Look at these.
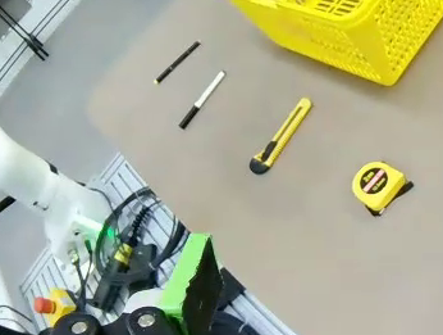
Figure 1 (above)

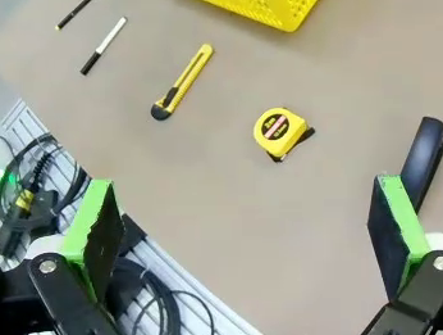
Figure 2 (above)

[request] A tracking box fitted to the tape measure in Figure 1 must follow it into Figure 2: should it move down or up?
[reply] up
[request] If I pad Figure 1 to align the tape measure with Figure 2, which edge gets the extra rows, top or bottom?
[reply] bottom
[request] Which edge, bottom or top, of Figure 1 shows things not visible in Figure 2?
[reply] top
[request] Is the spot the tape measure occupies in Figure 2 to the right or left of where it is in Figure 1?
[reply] left
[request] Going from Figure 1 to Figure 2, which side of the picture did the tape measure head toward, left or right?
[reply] left
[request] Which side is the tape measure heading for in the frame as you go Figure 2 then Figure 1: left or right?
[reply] right
